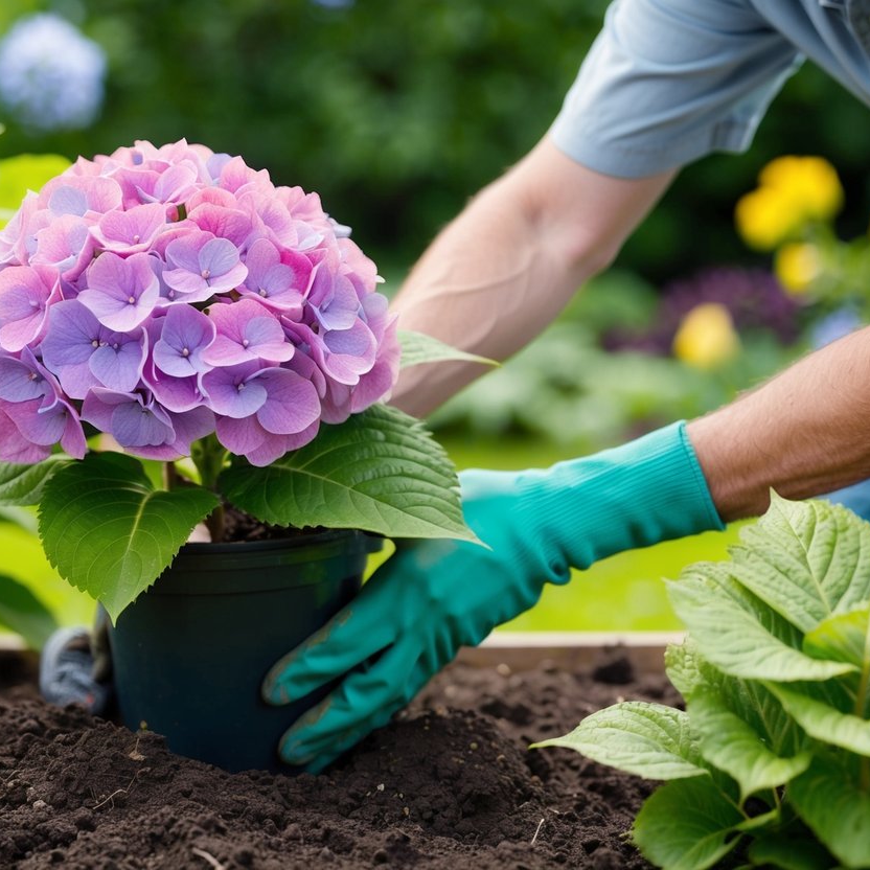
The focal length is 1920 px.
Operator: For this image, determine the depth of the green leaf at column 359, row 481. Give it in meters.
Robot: roughly 1.025 metres
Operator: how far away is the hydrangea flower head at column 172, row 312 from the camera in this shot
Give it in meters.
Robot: roughly 0.971 metres
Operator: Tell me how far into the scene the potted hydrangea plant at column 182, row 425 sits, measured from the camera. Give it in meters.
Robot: roughly 0.991 metres
